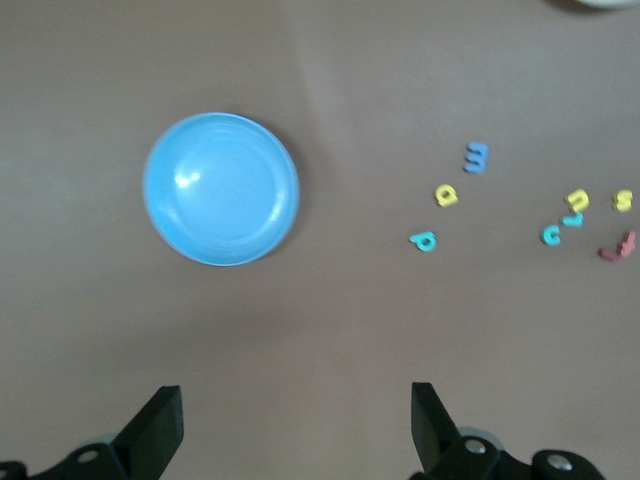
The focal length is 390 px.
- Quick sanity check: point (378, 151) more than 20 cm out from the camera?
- Yes.
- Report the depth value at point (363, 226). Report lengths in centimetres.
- Close to 53.3 cm.
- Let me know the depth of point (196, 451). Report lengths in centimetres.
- The depth is 60.3 cm.
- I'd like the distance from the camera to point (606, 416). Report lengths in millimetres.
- I'd estimate 589 mm.
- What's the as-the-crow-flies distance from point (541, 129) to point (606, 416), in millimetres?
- Around 448 mm.
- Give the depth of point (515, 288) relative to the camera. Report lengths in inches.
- I'd say 21.6 in.
